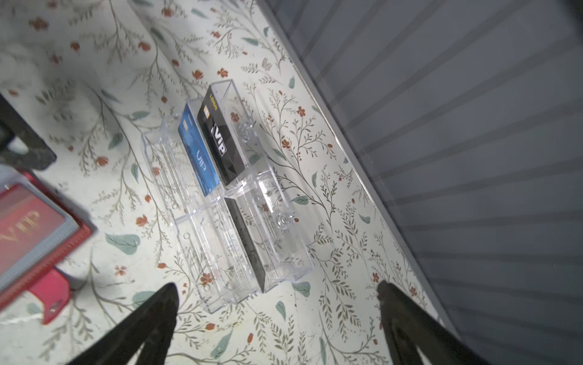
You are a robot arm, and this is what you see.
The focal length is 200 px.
how much do i slide the jaws over and up or down so they're lined up on the black VIP credit card at (211, 118)
A rough figure will do.
Answer:
The offset is 8 centimeters to the left and 5 centimeters up.
gripper pushed 8 centimeters where it points... still short of the black VIP credit card at (211, 118)?
Answer:
Yes.
